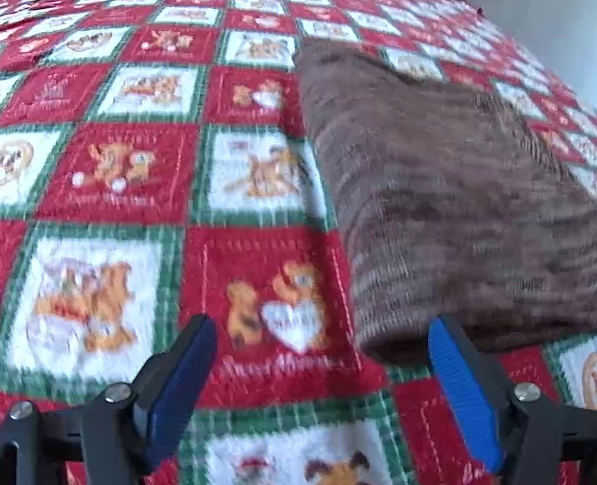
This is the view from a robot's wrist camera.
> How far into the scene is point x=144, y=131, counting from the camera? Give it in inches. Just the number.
9.6
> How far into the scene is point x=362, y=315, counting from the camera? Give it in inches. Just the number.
5.6
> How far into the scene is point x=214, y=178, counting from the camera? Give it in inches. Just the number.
8.9
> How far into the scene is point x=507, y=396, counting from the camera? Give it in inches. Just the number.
2.8
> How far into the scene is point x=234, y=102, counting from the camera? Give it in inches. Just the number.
11.4
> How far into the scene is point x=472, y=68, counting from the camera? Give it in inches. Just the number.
19.8
